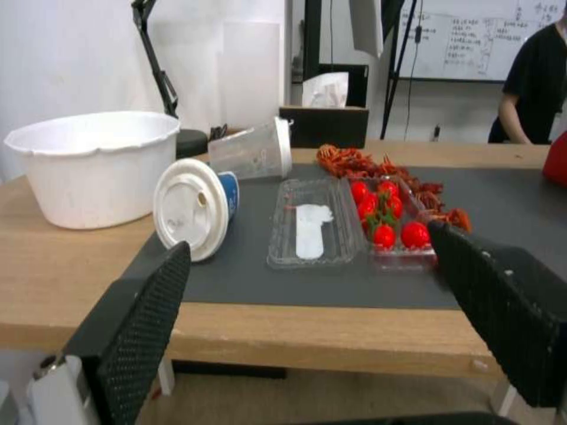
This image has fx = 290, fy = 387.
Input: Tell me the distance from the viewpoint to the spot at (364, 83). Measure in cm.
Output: 265.1 centimetres
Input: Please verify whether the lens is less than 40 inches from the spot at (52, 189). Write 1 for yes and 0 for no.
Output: 1
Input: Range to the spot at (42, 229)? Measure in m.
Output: 0.411 metres
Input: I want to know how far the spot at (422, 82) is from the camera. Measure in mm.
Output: 2684 millimetres
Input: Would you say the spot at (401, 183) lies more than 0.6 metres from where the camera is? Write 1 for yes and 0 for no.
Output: 0
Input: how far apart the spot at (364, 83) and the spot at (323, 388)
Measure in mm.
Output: 2150 millimetres
